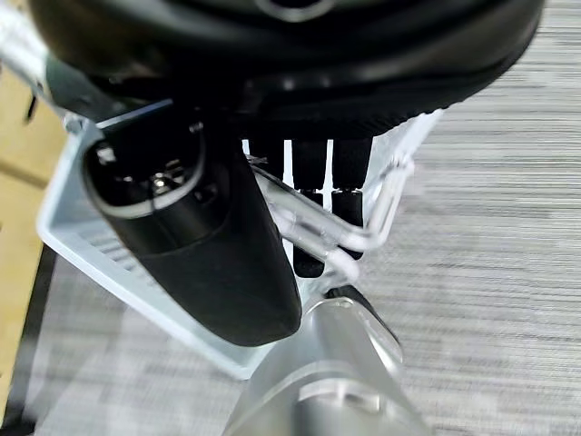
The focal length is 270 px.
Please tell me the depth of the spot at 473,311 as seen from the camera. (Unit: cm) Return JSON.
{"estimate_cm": 60.4}

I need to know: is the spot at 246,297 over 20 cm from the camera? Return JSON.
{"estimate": false}

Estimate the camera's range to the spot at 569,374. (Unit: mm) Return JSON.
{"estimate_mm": 551}

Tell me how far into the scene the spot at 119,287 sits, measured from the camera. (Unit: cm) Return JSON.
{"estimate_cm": 30.6}

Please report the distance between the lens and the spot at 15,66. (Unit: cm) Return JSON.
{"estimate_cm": 16.8}

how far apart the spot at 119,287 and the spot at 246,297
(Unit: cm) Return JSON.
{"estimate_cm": 30.0}

